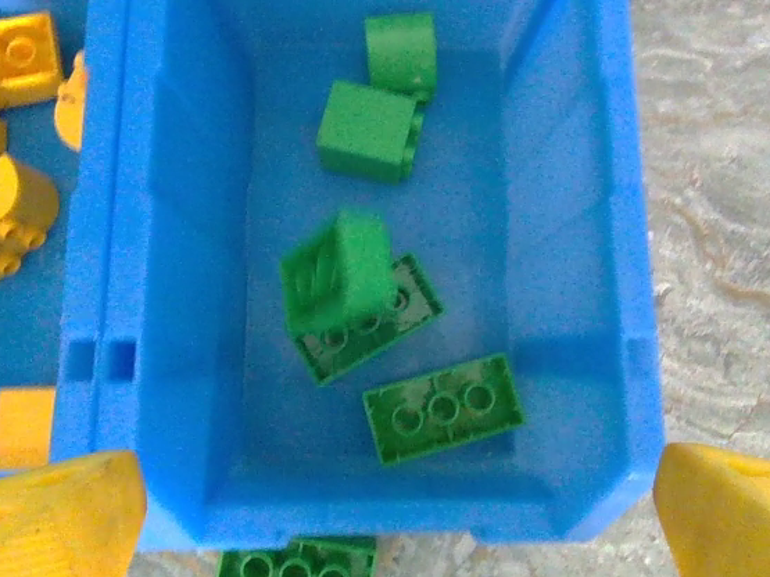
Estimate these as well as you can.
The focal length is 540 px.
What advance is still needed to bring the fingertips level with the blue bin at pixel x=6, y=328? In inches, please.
5.7 inches more.
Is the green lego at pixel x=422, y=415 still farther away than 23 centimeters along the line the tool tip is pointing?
No.
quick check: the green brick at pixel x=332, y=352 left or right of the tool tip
left
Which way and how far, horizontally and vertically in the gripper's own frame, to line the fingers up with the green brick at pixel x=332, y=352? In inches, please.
Go 1.1 inches left and 2.5 inches down.
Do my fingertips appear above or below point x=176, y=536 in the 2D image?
The fingertips appear above point x=176, y=536 in the 2D image.
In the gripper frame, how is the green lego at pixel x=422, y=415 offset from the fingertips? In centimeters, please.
It's 1.1 centimeters right, 8.2 centimeters down and 11.2 centimeters forward in the gripper's frame.
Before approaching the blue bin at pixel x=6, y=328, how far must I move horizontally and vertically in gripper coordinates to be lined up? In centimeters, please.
To line the gripper up with the blue bin at pixel x=6, y=328 in its own frame, it should move 18.0 centimeters left and 5.8 centimeters down.
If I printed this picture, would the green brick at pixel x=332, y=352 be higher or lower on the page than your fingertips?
In the picture, the green brick at pixel x=332, y=352 appears higher than the fingertips.
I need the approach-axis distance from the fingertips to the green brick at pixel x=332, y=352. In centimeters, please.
13.2 centimeters or so.
